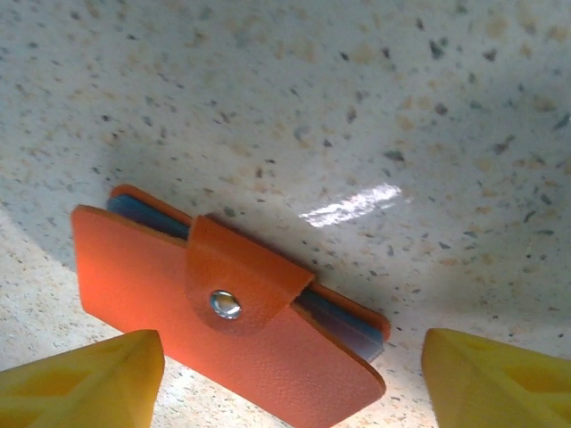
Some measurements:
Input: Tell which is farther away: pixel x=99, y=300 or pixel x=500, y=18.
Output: pixel x=99, y=300
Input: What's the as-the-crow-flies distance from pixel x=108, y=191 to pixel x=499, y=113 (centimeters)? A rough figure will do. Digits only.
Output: 11
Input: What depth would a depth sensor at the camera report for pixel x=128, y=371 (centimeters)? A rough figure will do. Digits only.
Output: 8
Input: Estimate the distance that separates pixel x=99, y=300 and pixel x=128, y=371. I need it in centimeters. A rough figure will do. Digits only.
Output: 6
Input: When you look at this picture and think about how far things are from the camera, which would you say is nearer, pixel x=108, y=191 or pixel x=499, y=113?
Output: pixel x=499, y=113
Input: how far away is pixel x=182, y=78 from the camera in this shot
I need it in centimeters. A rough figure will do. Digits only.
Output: 8
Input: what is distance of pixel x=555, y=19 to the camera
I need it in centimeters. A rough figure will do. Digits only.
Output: 6
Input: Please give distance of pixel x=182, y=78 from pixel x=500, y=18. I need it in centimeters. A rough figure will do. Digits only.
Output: 7
